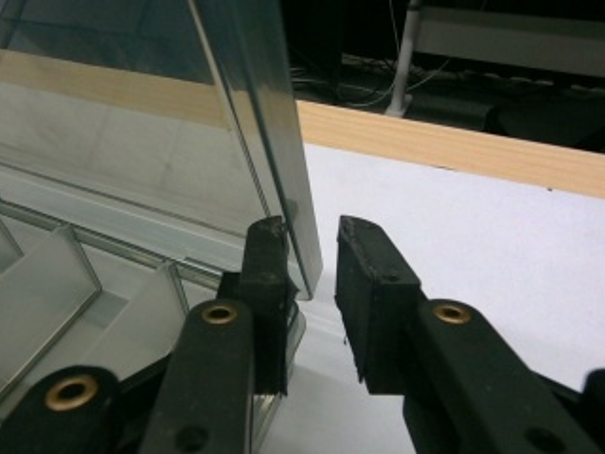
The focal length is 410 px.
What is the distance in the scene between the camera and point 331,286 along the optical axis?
0.19 m

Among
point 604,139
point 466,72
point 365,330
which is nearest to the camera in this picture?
point 365,330

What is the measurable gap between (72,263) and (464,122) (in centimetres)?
164.3

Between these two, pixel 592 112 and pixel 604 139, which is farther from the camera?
pixel 592 112

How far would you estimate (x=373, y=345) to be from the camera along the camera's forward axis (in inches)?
2.99

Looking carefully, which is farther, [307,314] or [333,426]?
[307,314]

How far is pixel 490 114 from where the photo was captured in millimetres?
792

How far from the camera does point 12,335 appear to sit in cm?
14.1

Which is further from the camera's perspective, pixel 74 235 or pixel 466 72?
pixel 466 72

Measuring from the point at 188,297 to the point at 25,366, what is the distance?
2.73 inches

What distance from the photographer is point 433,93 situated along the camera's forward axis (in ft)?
5.75

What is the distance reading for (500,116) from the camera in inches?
30.21

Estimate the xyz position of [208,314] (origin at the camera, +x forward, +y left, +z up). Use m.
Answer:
(0.067, 0.016, -0.015)

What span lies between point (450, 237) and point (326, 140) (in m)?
0.14

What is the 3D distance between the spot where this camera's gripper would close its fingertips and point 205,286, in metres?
0.04

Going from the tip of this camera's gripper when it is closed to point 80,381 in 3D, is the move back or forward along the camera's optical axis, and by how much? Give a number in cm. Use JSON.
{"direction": "back", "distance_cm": 5.8}

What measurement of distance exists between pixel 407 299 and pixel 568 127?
804mm

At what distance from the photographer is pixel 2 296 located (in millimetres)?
134

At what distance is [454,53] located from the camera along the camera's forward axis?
1.45m

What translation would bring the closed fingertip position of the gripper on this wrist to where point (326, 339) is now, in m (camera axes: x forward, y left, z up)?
(0.054, -0.008, -0.037)

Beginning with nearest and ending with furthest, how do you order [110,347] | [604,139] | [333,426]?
[110,347] < [333,426] < [604,139]

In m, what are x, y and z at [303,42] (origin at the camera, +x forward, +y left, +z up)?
(1.626, -0.001, 0.730)

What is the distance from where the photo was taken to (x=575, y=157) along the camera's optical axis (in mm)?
306

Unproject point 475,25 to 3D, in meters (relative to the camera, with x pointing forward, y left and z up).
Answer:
(1.358, -0.555, 0.650)

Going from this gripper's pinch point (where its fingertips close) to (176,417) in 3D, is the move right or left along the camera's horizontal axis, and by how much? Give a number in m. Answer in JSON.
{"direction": "left", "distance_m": 0.016}

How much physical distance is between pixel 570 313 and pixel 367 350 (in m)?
0.14

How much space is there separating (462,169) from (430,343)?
25.4 centimetres
